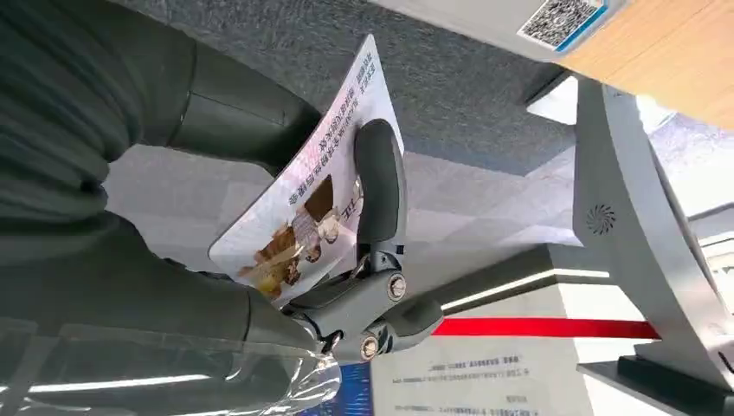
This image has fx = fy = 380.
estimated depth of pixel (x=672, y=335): 91.6 cm
